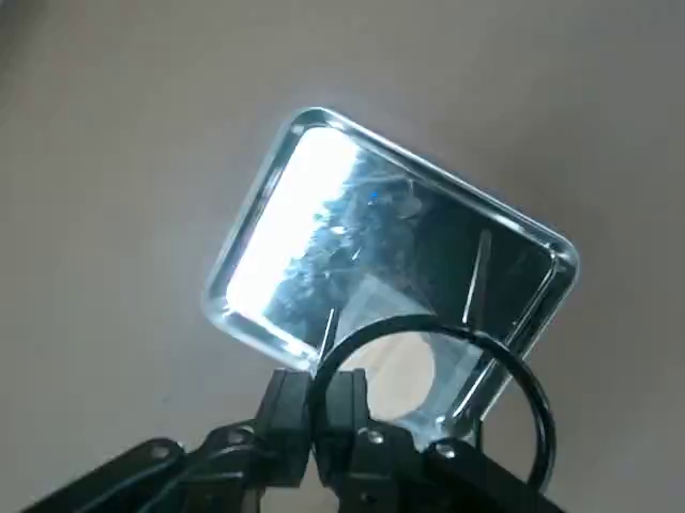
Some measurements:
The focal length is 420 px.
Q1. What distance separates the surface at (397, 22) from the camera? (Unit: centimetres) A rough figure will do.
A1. Around 33 cm.

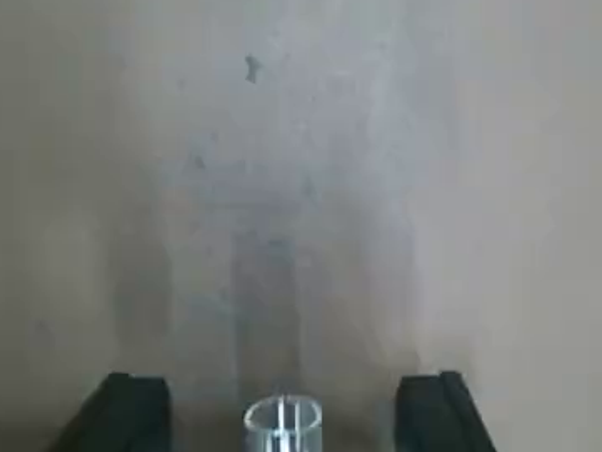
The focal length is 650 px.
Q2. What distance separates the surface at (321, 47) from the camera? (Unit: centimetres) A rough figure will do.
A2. Around 19 cm.

